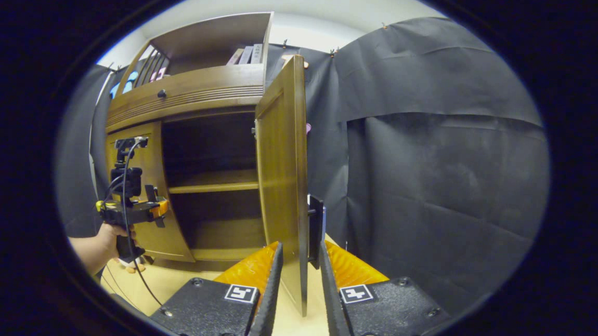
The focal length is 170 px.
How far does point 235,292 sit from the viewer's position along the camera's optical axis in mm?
56

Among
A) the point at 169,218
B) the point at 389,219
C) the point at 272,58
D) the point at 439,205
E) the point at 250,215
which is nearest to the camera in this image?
the point at 169,218

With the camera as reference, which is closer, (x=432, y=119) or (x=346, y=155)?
(x=432, y=119)

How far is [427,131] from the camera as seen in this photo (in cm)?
47.6

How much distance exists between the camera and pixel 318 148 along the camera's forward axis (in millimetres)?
1127

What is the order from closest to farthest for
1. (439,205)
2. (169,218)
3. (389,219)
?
(169,218)
(439,205)
(389,219)

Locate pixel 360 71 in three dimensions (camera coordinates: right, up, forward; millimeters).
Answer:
(355, 656, 784)

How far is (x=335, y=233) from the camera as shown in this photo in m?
1.186

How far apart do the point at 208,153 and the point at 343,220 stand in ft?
3.458

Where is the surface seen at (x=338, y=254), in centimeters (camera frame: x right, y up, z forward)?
(3.1, -7.6, 11.1)

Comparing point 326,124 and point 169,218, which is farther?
point 326,124

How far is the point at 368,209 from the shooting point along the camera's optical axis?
2.927ft

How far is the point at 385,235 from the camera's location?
0.695 metres

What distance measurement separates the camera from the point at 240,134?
65.1 centimetres

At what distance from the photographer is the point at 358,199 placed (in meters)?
1.008

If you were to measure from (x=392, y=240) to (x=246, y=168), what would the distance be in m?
0.769

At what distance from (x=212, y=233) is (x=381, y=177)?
83.6 cm

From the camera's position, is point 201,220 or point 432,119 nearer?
point 432,119

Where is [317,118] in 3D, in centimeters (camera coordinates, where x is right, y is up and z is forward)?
(12.9, 38.9, 109.3)

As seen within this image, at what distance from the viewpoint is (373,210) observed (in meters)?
0.804

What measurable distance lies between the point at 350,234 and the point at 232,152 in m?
1.019

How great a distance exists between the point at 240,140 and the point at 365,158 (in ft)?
2.219

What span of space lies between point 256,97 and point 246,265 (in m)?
0.395
